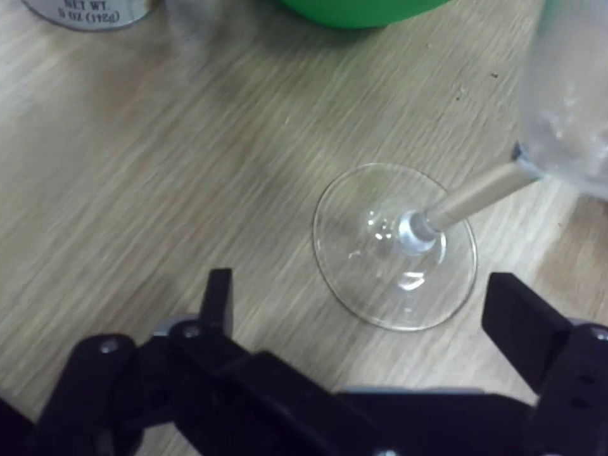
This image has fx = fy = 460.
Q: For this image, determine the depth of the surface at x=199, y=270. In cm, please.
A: About 17.8 centimeters
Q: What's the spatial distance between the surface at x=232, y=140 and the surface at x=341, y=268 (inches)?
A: About 2.9 inches
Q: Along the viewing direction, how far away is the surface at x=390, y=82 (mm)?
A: About 238 millimeters
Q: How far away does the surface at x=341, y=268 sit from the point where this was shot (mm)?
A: About 196 millimeters
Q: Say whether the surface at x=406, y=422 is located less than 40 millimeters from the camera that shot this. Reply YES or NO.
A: NO
